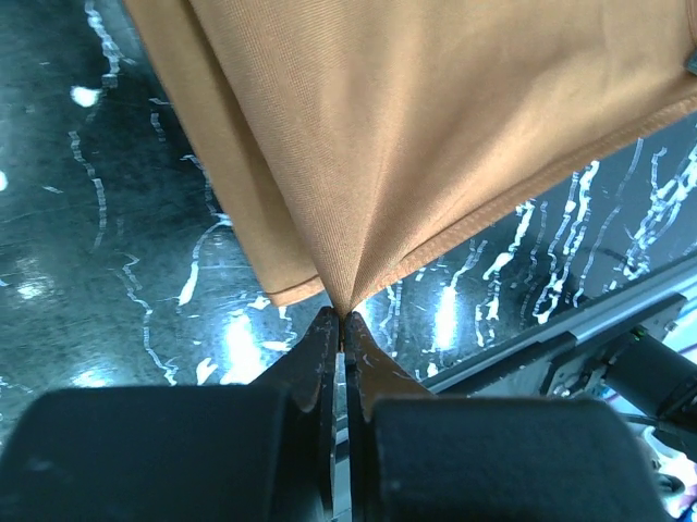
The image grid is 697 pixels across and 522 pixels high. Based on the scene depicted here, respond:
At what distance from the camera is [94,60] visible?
0.11 m

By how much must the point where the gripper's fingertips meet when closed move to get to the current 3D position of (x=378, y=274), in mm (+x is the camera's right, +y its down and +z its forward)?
(13, -15, 25)

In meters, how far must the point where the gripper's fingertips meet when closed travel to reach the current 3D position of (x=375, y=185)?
0.05

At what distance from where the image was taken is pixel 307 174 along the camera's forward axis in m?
0.14

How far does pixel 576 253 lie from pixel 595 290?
0.07 metres

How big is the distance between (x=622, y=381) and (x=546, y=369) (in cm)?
8.4

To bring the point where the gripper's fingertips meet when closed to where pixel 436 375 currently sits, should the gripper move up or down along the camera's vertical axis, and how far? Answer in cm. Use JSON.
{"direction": "down", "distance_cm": 5.6}

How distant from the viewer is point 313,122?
5.52 inches

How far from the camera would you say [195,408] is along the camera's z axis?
1.31 inches

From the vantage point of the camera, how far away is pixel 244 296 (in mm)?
177

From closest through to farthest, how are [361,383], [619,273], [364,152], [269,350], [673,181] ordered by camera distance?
[361,383], [364,152], [269,350], [673,181], [619,273]

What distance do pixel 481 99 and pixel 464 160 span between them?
0.085ft

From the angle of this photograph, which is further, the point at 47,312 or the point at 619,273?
the point at 619,273

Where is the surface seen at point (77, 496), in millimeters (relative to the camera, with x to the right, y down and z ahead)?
(-19, 16, 29)

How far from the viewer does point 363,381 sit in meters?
0.08

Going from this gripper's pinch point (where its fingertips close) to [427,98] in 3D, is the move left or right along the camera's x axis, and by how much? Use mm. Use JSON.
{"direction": "right", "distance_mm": 32}

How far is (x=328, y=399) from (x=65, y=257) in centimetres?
11.1

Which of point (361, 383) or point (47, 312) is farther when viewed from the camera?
point (47, 312)

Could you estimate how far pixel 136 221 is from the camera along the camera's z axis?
141mm

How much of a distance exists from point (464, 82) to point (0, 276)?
17.7 cm

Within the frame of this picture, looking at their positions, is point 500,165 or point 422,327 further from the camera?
point 422,327

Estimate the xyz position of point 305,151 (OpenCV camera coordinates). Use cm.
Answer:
(-1.5, -3.8, 14.1)

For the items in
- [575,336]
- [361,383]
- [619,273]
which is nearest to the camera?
[361,383]

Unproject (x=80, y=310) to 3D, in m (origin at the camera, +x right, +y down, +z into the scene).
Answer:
(-0.094, 0.016, 0.147)

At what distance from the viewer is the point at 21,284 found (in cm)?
13.3

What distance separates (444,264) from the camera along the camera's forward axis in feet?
0.76

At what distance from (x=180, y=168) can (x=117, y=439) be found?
123 mm
